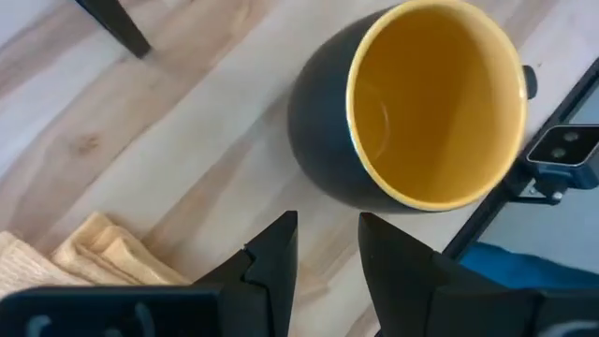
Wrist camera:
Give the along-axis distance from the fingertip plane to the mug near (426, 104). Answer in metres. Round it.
About 0.08 m

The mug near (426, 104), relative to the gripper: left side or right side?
Right

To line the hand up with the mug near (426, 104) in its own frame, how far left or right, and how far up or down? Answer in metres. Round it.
0.06 m to the right, 0.03 m up

